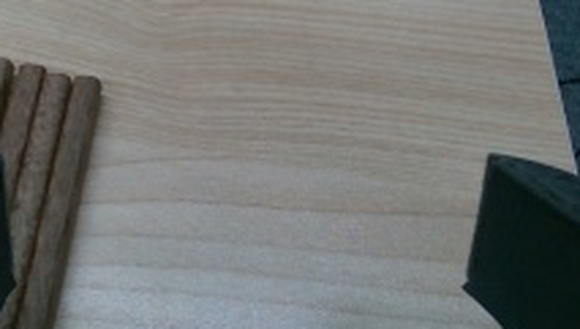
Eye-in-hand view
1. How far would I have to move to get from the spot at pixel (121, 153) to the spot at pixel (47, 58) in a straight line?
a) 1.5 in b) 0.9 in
a
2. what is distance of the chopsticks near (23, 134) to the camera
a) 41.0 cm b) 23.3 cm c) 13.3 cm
c
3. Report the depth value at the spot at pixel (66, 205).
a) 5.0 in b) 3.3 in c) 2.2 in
a
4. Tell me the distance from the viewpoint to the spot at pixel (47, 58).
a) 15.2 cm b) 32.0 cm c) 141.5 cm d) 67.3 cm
a
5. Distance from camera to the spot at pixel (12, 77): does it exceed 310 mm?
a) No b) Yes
a
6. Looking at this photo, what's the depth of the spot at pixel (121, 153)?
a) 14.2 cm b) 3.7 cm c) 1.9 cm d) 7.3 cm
a
